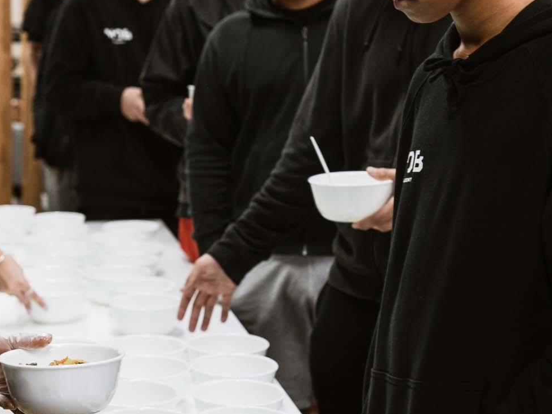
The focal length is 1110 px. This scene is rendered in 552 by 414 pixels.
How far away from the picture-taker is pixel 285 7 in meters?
3.24

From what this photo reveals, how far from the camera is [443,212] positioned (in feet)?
4.78

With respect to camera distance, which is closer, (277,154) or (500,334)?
(500,334)

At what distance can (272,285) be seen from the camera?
9.94ft

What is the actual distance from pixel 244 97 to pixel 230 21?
0.79ft

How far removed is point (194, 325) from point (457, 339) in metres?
1.19

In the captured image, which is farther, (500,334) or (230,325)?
(230,325)

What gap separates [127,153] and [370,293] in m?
2.06

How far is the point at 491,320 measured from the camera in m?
1.42

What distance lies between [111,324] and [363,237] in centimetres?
72

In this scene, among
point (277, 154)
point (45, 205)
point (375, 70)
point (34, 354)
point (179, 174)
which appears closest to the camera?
point (34, 354)

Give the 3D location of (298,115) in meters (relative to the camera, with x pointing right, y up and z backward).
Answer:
(0.05, 0.22, -2.65)

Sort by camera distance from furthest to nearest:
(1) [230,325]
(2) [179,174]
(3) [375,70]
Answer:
(2) [179,174]
(1) [230,325]
(3) [375,70]

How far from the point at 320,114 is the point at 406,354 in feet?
3.49

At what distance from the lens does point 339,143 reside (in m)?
2.49

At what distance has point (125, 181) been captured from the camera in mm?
4279

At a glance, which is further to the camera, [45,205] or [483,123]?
[45,205]

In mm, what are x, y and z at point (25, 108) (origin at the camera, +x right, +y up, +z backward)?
(-1251, 490, -5502)

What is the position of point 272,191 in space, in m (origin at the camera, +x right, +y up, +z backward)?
(-0.01, 0.04, -2.60)

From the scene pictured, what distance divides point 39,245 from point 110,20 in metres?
1.35

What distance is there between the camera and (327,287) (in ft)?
8.44

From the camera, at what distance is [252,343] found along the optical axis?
7.81 ft

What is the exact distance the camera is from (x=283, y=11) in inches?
128
